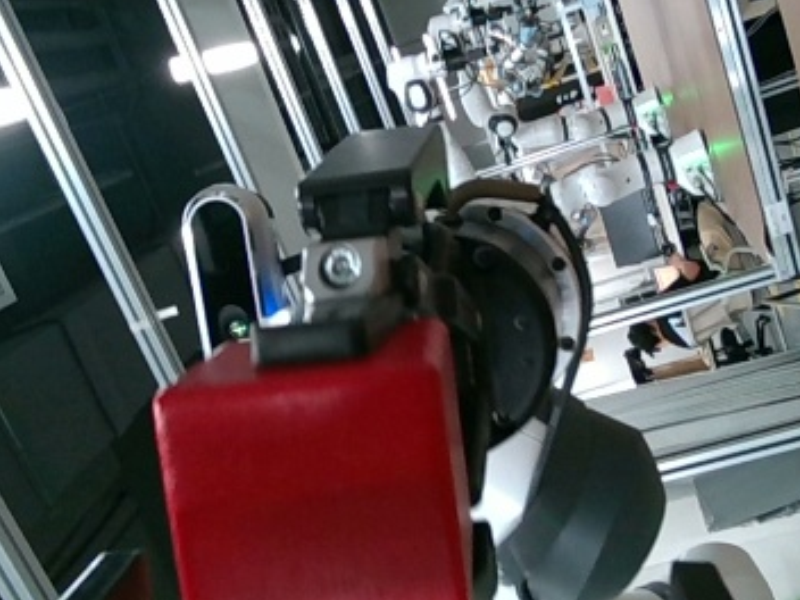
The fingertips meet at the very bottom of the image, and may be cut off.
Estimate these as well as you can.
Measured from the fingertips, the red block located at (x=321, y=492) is 6.1 centimeters away.
